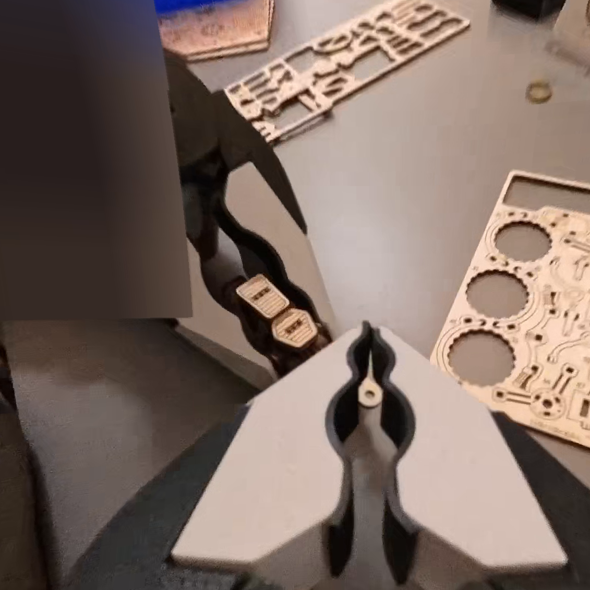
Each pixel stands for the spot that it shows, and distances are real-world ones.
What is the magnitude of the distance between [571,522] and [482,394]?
0.455 ft

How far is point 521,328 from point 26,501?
0.817ft

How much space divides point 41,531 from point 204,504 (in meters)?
0.193

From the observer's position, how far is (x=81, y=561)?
0.214 feet

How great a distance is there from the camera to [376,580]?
155 millimetres

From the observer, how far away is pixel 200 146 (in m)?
0.202

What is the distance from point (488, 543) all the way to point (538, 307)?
0.601 ft

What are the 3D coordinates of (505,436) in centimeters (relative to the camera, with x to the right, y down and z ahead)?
(4.4, 2.9, 7.7)

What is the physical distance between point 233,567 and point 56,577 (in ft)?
0.626

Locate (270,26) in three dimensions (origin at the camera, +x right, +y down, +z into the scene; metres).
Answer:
(-0.014, -0.247, 0.460)

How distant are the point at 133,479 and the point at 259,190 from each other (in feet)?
0.506

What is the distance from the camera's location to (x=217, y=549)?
2.48 inches

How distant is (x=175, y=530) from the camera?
0.221ft

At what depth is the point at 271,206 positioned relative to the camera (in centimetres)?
21.1

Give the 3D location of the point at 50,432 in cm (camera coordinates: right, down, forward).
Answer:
(-12.9, 7.8, 24.7)

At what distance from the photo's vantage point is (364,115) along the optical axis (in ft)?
1.134

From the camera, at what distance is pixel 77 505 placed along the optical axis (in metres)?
0.216

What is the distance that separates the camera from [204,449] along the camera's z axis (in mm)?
85
